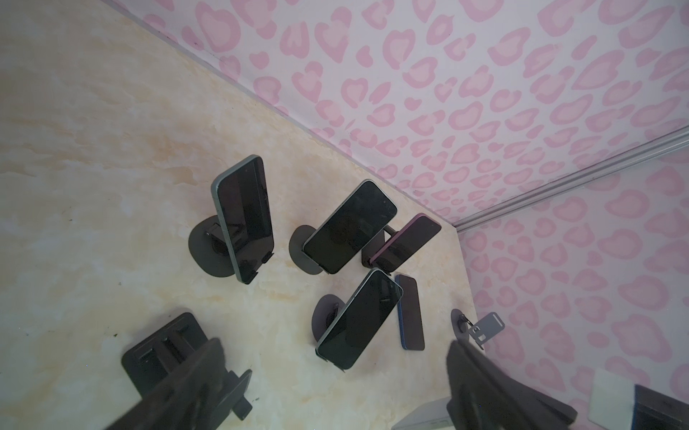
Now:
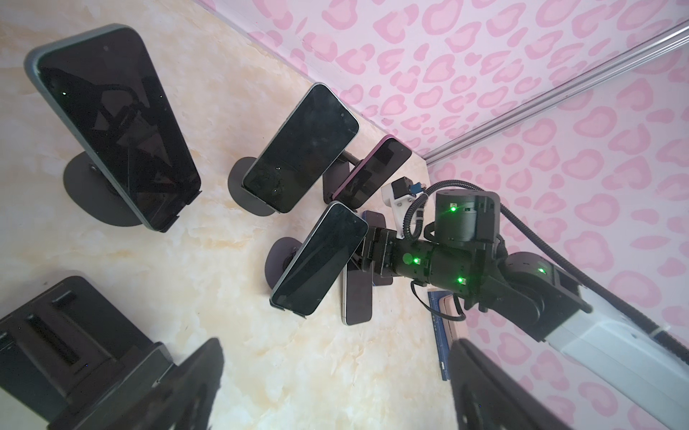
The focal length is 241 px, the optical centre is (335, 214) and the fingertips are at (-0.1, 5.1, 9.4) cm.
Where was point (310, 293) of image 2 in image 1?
[349, 348]
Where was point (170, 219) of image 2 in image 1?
[252, 274]
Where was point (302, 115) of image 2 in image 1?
[353, 201]
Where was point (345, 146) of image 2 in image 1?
[385, 224]
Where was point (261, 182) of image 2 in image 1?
[317, 248]
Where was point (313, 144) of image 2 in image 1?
[360, 222]
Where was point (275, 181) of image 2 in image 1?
[328, 248]
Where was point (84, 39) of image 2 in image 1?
[238, 168]
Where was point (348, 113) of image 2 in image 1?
[388, 199]
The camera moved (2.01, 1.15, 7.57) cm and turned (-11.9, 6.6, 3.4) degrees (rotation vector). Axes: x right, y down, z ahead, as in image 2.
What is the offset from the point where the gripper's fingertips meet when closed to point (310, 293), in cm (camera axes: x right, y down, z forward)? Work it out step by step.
In image 1: (349, 348)
Lens distortion: small
Corrected for the turn = (349, 348) rotated by (11.9, -6.6, -3.4) degrees = (327, 288)
Shift in x = 327 - 310 = 17 px
Pixels from centre = 327 - 335 = -8 px
Depth = (focal length * move right - pixels from centre * move ahead) / shift = (241 * 2.01 - (-8) * 7.57) / 17 = (484.41 - (-60.56)) / 17 = 544.97 / 17 = 32.1 cm
Right of the camera ~ -3.4 cm
Down from the camera ~ 9.8 cm
From the fingertips = (right, down, depth) - fingertips = (-3.4, 9.8, 32.1) - (-0.1, 5.1, 9.4) = (-3.3, 4.7, 22.7) cm
Is that point where the fingertips would close? no
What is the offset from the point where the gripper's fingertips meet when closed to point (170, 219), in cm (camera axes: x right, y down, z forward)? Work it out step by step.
In image 1: (252, 274)
Lens distortion: small
Corrected for the turn = (252, 274) rotated by (11.9, -6.6, -3.4) degrees = (225, 230)
Shift in x = 225 - 170 = 55 px
Pixels from centre = 225 - 335 = -110 px
Depth = (focal length * move right - pixels from centre * move ahead) / shift = (241 * 2.01 - (-110) * 7.57) / 55 = (484.41 - (-832.7)) / 55 = 1317.11 / 55 = 23.9 cm
Right of the camera = (x - centre x) * depth / focal length = (170 - 335) * 23.9 / 241 = -16.4 cm
Down from the camera = (y - centre y) * depth / focal length = (219 - 214) * 23.9 / 241 = 0.5 cm
From the fingertips = (right, down, depth) - fingertips = (-16.4, 0.5, 23.9) - (-0.1, 5.1, 9.4) = (-16.3, -4.6, 14.5) cm
Is that point where the fingertips would close? no
